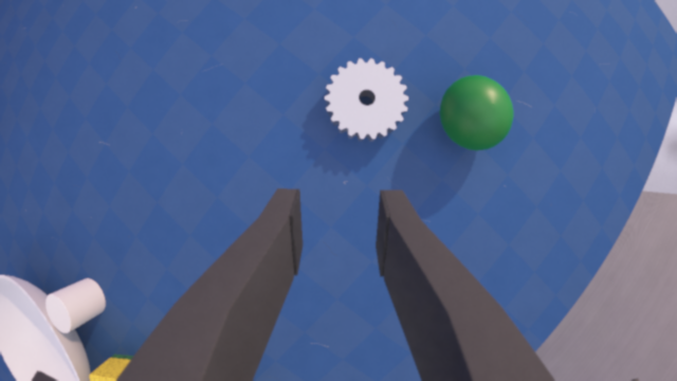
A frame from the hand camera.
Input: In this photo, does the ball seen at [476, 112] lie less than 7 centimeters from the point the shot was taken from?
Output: No
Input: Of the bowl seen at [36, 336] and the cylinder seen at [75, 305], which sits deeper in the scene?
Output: The more distant is the bowl.
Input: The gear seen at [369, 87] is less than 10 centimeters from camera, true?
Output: No
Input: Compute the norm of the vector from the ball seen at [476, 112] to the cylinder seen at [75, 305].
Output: About 28.8 centimeters apart.
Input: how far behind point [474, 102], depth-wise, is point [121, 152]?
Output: My estimate is 4.5 centimeters.
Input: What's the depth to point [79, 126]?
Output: It's roughly 18.7 centimeters from the lens.
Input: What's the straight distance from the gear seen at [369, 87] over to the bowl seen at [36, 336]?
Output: About 39.7 centimeters, straight-line.
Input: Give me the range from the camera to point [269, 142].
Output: Maybe 18.6 centimeters.
